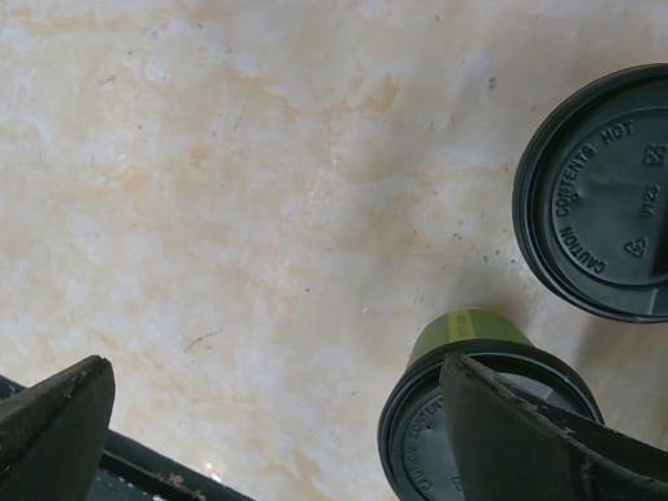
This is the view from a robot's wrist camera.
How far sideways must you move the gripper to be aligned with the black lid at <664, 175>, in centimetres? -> right: 12.8 centimetres
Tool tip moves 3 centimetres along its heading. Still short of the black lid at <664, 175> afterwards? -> yep
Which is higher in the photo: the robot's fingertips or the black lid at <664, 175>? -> the black lid at <664, 175>
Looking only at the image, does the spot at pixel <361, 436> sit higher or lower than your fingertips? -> lower
